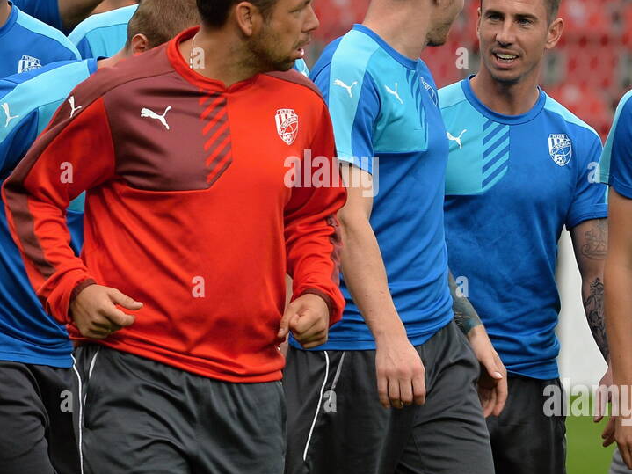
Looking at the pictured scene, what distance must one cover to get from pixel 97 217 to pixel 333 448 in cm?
111

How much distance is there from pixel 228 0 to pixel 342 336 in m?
1.20

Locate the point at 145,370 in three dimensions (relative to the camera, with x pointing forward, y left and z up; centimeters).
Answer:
(358, 37, -29)

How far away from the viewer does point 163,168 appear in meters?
3.57

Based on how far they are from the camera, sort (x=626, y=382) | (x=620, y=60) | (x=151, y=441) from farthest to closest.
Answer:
(x=620, y=60), (x=626, y=382), (x=151, y=441)

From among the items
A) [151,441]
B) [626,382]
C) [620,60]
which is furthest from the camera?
[620,60]

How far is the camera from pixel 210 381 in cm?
360

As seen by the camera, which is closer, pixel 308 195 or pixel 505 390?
pixel 308 195

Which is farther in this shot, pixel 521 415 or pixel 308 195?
pixel 521 415

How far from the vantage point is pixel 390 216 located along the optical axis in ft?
14.6

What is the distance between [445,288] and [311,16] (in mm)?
1143

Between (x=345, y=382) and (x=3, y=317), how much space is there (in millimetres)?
937

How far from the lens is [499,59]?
493cm

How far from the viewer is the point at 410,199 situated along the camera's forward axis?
4.45 meters

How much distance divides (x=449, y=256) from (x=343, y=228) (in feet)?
2.94

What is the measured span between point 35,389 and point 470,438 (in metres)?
1.19

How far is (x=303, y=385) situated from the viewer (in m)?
4.50

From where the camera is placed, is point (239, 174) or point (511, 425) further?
point (511, 425)

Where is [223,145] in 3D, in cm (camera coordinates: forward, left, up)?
(361, 20, 20)

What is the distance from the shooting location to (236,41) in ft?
12.1

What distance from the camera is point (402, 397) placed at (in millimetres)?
3982

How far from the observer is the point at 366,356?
4.46 m

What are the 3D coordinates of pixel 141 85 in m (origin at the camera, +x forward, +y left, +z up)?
(3.61, 0.39, 0.34)
